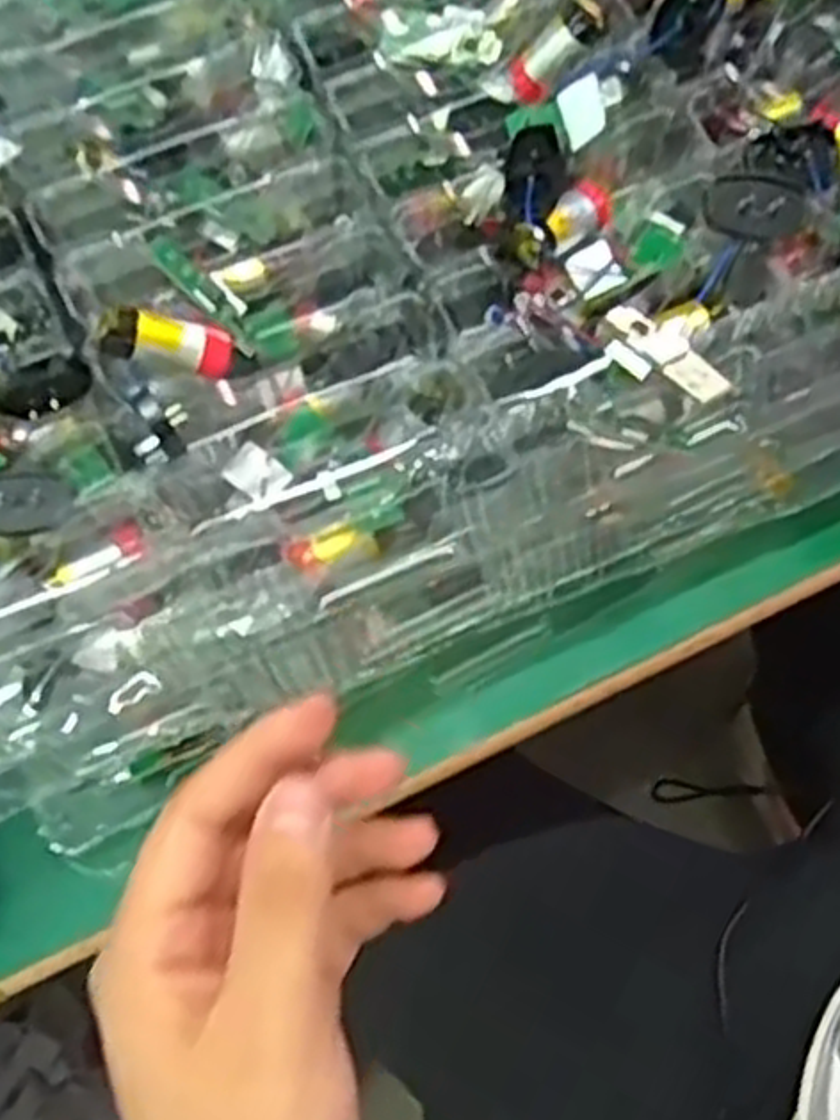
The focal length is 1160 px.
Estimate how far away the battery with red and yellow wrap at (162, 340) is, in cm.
35.1
